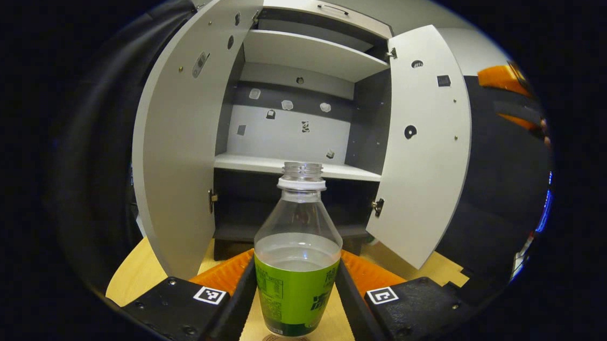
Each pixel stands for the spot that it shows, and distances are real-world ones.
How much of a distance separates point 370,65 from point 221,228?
2.463 feet

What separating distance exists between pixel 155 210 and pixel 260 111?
1.772ft

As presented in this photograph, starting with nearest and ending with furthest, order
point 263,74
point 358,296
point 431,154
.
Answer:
1. point 358,296
2. point 431,154
3. point 263,74

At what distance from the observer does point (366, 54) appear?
408 millimetres

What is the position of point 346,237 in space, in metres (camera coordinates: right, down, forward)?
(0.126, 0.216, 0.449)

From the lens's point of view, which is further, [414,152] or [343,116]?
[343,116]

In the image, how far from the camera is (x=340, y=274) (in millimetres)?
100

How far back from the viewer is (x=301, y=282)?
3.25 inches

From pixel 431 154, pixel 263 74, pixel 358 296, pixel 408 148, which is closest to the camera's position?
pixel 358 296

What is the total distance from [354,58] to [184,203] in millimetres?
635

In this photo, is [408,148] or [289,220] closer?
[289,220]

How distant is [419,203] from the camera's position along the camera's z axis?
0.315 m

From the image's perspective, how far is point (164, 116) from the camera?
0.391 feet

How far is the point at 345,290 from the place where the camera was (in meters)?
0.083

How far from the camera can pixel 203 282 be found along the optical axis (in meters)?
0.072

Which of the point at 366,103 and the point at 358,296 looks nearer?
the point at 358,296

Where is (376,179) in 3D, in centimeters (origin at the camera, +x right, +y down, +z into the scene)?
(20.7, 2.8, 45.6)

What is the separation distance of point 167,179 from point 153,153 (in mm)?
46

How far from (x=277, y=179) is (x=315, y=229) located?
0.546 m

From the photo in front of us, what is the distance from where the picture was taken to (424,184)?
0.311 metres

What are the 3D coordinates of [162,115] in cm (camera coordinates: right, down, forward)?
(-13.4, -6.2, 11.5)

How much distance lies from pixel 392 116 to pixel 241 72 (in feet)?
1.826

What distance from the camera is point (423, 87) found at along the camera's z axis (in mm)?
307
